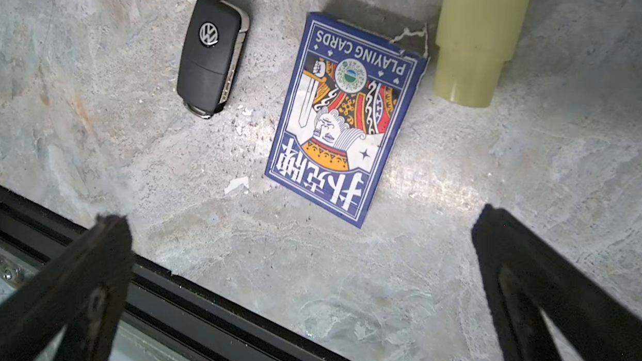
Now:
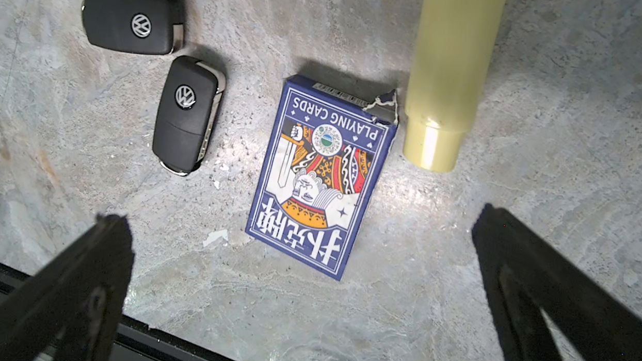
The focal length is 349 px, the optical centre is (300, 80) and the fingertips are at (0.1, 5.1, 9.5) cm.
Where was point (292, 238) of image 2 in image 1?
[312, 181]
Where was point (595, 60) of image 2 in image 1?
out of view
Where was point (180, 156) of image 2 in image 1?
[203, 96]
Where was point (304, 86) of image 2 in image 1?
[328, 19]
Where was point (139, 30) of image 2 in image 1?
out of view
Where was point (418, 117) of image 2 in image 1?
[451, 45]
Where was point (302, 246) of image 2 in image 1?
[322, 190]
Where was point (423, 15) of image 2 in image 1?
out of view
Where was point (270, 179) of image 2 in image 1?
[291, 118]
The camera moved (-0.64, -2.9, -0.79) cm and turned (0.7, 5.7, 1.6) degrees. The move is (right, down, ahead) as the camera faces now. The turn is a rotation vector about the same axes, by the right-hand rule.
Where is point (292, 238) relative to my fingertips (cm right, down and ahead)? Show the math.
Match in image 1: (312, 181)
Lens distortion: small, but non-square pixels can throw off triangulation
Depth by eye ≈ 18.8 cm
Right of the camera ≈ -0.4 cm
Down from the camera ≈ 7.9 cm
From the fingertips = (right, down, depth) - fingertips = (-0.4, 7.9, 18.8) - (0.1, 5.1, 9.5) = (-0.5, 2.8, 9.3) cm
Would closing now pinch that exact spot? no
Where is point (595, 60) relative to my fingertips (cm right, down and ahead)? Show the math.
Match in image 1: out of view, so can't triangulate
Depth by eye ≈ 16.3 cm
Right of the camera = (x - centre x) · depth / focal length = (595 - 300) · 16.3 / 349 = 13.8 cm
Down from the camera = (y - centre y) · depth / focal length = (60 - 80) · 16.3 / 349 = -0.9 cm
From the fingertips = (right, down, depth) - fingertips = (13.8, -0.9, 16.3) - (0.1, 5.1, 9.5) = (13.7, -6.0, 6.8) cm
Would closing now pinch that exact spot? no
